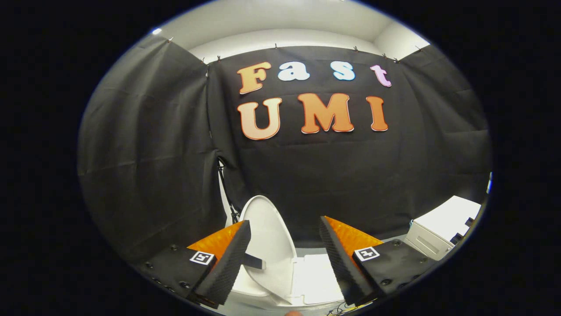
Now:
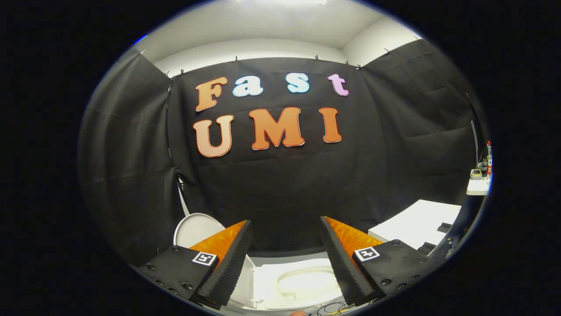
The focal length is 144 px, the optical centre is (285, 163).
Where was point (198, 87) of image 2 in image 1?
[240, 72]
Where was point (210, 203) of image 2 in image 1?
[251, 189]
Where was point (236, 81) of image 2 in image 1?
[281, 66]
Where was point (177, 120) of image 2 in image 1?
[218, 103]
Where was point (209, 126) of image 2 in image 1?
[255, 108]
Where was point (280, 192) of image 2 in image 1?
[326, 178]
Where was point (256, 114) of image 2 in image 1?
[305, 98]
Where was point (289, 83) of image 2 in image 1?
[335, 70]
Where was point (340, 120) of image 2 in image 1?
[386, 110]
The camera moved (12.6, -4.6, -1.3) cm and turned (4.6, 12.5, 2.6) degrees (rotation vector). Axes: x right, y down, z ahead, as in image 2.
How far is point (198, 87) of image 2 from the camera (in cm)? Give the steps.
Same point in image 1: (240, 72)
Lens distortion: too large to triangulate
Estimated depth ≈ 87.5 cm
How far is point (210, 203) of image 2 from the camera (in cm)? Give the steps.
Same point in image 1: (251, 189)
Lens distortion: too large to triangulate
Estimated depth ≈ 106.9 cm
